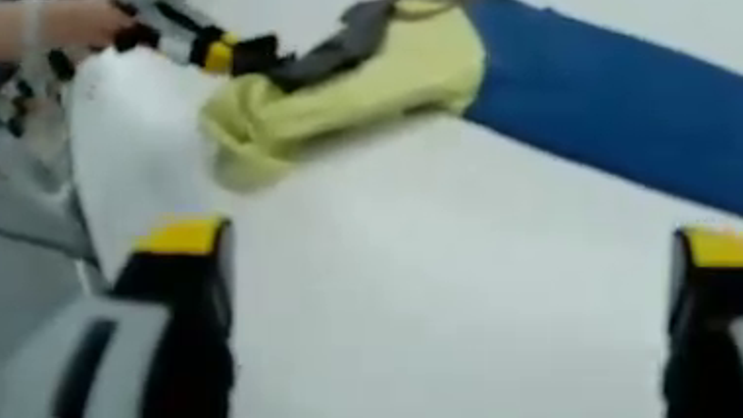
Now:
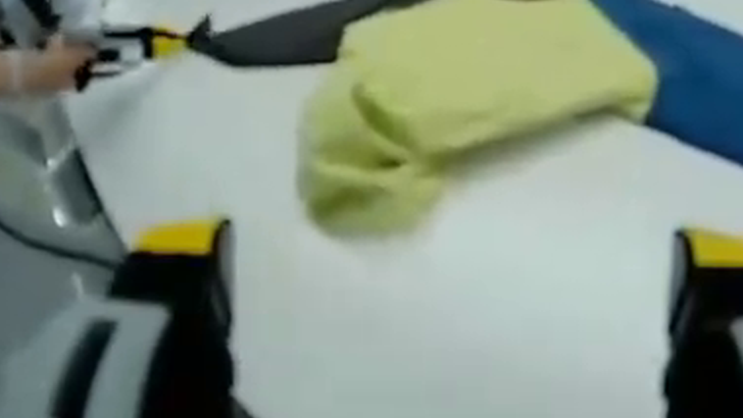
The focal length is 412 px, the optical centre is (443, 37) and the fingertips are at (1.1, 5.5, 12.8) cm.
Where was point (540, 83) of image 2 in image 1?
[372, 83]
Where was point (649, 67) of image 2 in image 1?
[480, 66]
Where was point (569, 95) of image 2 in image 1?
[392, 92]
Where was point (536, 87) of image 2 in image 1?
[366, 86]
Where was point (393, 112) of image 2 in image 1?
[255, 105]
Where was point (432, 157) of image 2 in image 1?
[277, 142]
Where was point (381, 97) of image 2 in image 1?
[256, 94]
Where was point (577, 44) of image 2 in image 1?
[432, 52]
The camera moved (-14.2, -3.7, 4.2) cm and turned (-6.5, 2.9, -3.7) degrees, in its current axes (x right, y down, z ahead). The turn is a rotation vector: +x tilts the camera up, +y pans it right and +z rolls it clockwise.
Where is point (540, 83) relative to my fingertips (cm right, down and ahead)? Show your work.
Match in image 1: (372, 83)
Lens distortion: small
With the camera's turn undone = (372, 83) rotated by (6.5, -2.9, 3.7) degrees = (349, 31)
Disparity in x = 349 - 540 = -191 px
Pixels from centre = 349 - 443 = -94 px
Depth = (focal length × move right - pixels from centre × move ahead) / disparity = (412 × (-14.2) - (-94) × 4.2) / (-191) = (-5850.4 - (-394.8)) / (-191) = -5455.6 / (-191) = 28.6 cm
Right of the camera = (x - centre x) × depth / focal length = (540 - 443) × 28.6 / 412 = 6.7 cm
Down from the camera = (y - centre y) × depth / focal length = (83 - 37) × 28.6 / 412 = 3.2 cm
Offset = (right, down, depth) - fingertips = (6.7, 3.2, 28.6) - (1.1, 5.5, 12.8) = (5.6, -2.3, 15.8) cm
Would closing now pinch that exact spot? no
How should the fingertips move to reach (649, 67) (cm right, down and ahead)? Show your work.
Match in image 1: (480, 66)
Lens distortion: too large to triangulate
Depth ≈ 27.9 cm
Right of the camera ≈ 15.3 cm
Down from the camera ≈ 2.2 cm
Offset = (right, down, depth) - fingertips = (15.3, 2.2, 27.9) - (1.1, 5.5, 12.8) = (14.2, -3.3, 15.1) cm
Would closing now pinch that exact spot? no
